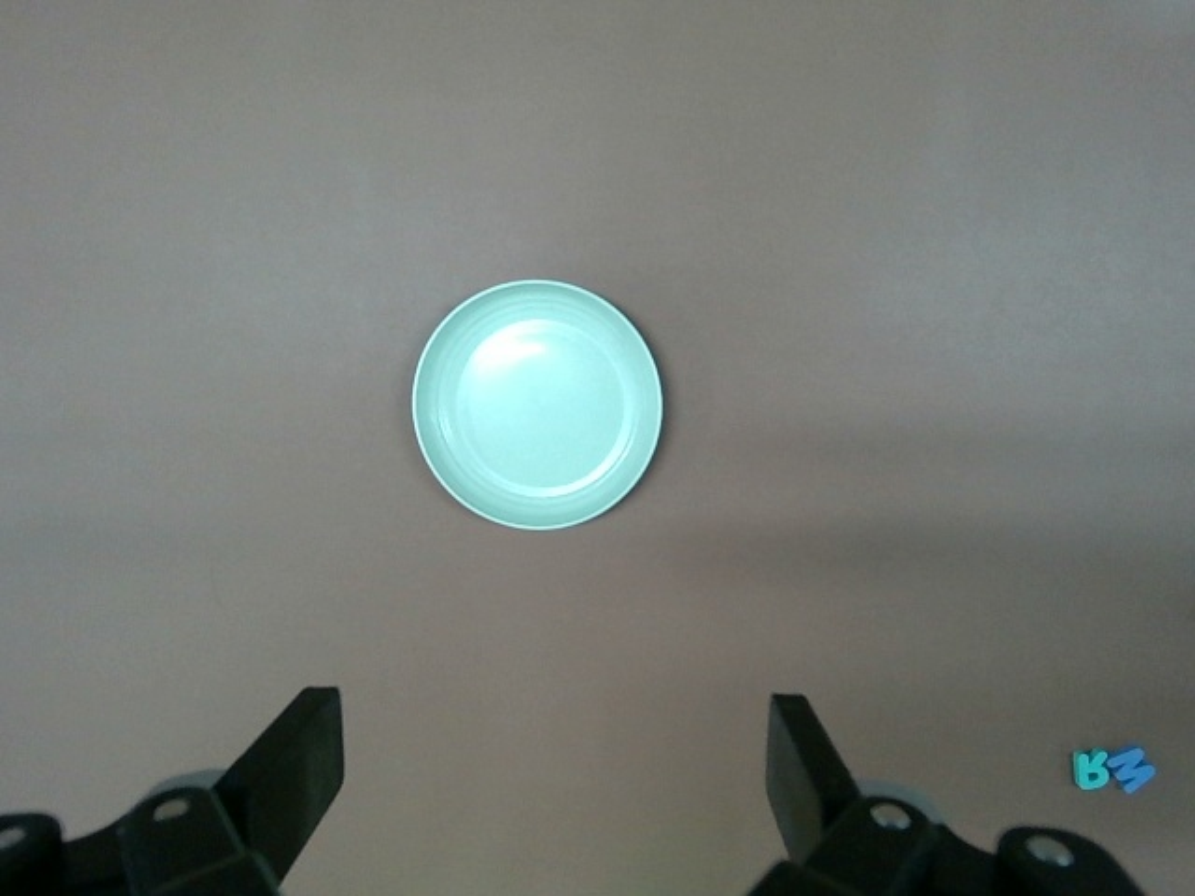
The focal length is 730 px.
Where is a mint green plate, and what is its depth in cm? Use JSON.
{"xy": [536, 402], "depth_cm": 59.6}
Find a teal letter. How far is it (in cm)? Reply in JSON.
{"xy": [1089, 764], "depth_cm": 63.2}
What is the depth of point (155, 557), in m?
0.626
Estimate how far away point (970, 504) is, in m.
0.605
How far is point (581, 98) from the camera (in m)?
0.565
